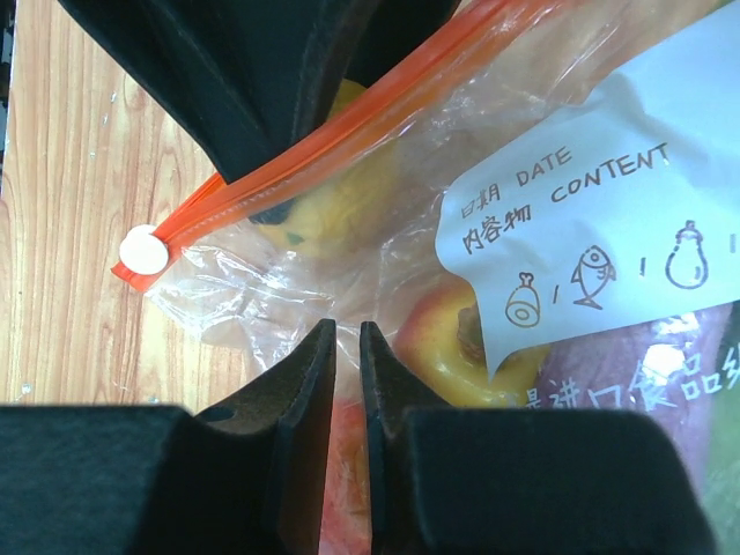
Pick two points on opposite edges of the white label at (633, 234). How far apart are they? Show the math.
Real size: about 4.8 cm
Edges: (578, 106), (669, 315)
Apparent size = sqrt((669 - 578)^2 + (315 - 106)^2) = 228 px
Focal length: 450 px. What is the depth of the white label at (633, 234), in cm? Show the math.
Depth = focal length * real size / apparent size = 450 * 4.8 / 228 = 9.5 cm
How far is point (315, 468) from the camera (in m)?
0.10
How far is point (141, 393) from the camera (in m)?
0.20
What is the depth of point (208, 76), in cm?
10.0
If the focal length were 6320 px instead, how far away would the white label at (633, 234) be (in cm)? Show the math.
Depth = focal length * real size / apparent size = 6320 * 4.8 / 228 = 133.1 cm
